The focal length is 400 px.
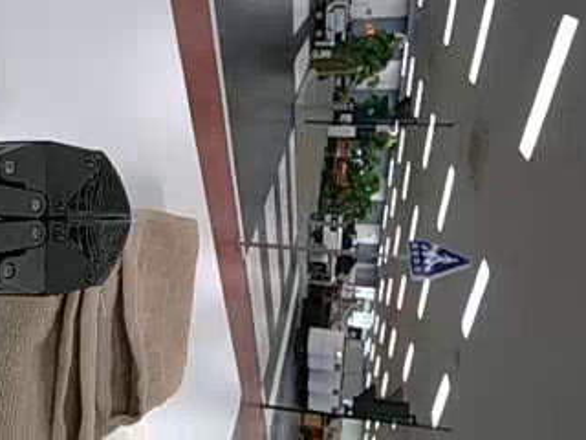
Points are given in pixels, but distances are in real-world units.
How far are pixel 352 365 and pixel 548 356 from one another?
8089 millimetres

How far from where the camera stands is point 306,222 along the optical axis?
8.470 m

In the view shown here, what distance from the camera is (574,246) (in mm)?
3155

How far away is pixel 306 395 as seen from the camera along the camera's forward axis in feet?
26.290

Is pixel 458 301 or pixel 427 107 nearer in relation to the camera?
pixel 458 301

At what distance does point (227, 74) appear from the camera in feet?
10.906

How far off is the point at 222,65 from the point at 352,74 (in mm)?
6077

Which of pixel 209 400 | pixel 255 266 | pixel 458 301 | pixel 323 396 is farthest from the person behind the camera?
pixel 323 396

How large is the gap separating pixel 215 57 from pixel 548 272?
326.0 centimetres

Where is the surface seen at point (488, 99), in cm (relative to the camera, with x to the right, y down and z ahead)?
(252.7, -156.6, 533.9)

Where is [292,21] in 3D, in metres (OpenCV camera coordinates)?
(-0.022, -3.019, 5.997)

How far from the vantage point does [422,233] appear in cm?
892.9

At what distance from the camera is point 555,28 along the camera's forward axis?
3683 mm

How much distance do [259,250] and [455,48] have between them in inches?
213.72

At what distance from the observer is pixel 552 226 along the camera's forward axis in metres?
3.499

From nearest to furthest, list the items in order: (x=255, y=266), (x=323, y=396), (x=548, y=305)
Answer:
(x=548, y=305) → (x=255, y=266) → (x=323, y=396)

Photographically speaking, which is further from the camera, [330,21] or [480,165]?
[330,21]

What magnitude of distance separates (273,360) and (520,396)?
125.25 inches

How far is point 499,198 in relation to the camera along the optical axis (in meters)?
4.742

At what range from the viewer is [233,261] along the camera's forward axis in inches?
149.19

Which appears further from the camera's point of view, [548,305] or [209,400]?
[548,305]

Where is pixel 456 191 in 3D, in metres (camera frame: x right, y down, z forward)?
(2.581, -0.452, 6.488)

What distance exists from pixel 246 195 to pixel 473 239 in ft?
10.681
